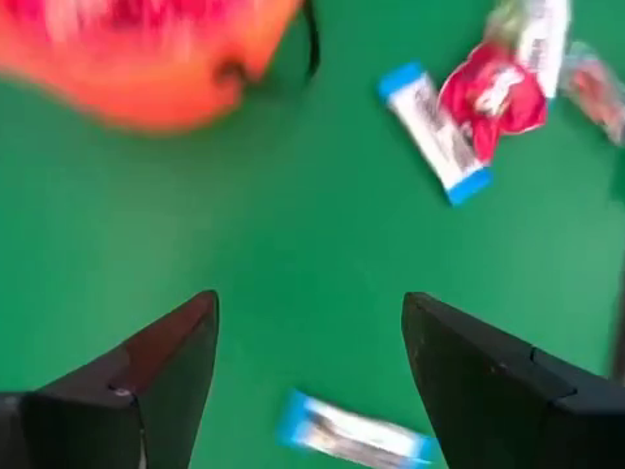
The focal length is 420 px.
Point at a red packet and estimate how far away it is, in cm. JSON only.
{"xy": [492, 98], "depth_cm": 26.0}
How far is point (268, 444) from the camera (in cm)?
27.3
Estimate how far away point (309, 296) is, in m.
0.28
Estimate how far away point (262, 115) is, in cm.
27.5
